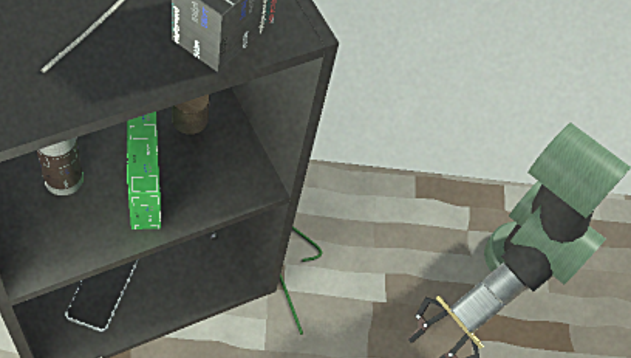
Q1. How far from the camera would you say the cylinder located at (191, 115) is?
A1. 1.11 meters

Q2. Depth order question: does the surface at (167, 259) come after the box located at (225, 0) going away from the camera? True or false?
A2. True

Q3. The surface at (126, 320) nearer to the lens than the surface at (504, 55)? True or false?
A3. True

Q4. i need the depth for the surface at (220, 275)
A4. 1.38 meters

